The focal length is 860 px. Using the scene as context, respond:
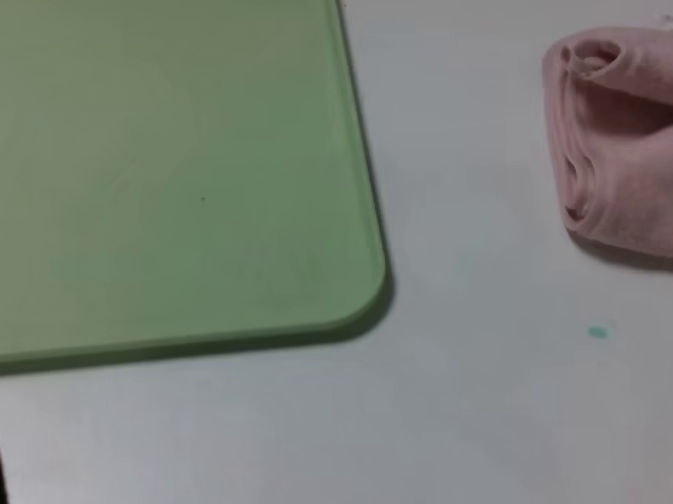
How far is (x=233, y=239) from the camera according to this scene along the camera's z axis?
43.6cm

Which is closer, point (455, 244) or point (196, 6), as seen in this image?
point (455, 244)

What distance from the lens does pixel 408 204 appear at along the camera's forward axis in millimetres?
450

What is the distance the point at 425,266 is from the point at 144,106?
18.4cm

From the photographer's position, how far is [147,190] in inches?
17.83

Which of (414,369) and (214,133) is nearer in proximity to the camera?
(414,369)

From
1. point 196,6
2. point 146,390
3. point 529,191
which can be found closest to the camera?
point 146,390

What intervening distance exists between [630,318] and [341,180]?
0.521 feet

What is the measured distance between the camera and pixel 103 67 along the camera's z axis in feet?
1.64

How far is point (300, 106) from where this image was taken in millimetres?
485

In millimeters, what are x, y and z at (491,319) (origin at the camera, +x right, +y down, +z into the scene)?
(73, 32, 413)

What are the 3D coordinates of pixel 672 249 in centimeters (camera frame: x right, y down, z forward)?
(16.1, -0.1, 42.1)

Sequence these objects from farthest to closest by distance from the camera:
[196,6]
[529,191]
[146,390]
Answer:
[196,6], [529,191], [146,390]

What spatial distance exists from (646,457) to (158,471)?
0.21 meters

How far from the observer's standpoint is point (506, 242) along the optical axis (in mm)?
437

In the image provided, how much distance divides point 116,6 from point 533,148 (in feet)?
0.86

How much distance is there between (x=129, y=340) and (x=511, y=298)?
18.3 cm

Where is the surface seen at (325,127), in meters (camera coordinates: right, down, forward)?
(-0.006, -0.068, 0.476)

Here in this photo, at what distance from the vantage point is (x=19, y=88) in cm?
49.2

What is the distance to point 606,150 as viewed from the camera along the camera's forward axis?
43.4cm

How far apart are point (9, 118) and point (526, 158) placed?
28.3cm

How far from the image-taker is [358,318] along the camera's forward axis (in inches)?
16.24
